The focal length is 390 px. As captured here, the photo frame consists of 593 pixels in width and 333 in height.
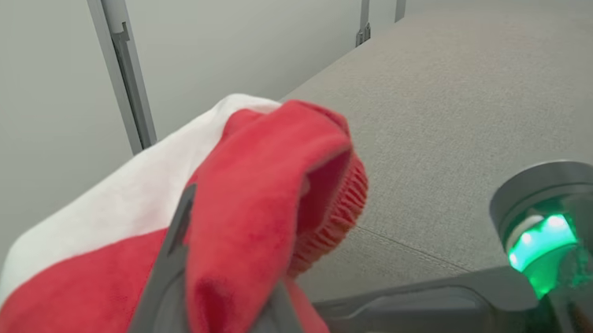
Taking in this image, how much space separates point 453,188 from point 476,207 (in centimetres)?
3.1

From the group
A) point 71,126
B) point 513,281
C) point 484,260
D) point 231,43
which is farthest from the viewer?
point 231,43

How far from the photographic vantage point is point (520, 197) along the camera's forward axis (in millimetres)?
153

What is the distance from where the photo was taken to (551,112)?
0.56 metres

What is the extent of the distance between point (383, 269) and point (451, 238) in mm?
72

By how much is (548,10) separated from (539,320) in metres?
1.08

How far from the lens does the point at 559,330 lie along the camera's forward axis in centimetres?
11.5

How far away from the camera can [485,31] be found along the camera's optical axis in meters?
0.85

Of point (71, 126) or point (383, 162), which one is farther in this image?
point (71, 126)

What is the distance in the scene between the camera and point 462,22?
3.052 feet

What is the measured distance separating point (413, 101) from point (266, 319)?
578 mm

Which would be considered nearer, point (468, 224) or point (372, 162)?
point (468, 224)

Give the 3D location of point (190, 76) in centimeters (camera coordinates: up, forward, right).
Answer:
(20.3, 83.8, -23.7)

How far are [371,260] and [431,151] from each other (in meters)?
0.16

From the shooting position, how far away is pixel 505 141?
1.674ft

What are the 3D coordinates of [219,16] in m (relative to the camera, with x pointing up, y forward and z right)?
(0.345, 0.866, -0.175)

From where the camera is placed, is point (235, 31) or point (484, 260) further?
point (235, 31)

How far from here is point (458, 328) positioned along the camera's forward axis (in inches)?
5.03

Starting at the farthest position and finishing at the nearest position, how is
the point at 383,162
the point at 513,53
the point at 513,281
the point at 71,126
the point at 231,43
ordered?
the point at 231,43
the point at 513,53
the point at 71,126
the point at 383,162
the point at 513,281

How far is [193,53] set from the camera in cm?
82.6

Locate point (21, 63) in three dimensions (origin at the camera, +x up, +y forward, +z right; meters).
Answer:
(0.157, 0.509, -0.410)

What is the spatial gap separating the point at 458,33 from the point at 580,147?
1.440ft

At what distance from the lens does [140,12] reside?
26.63 inches
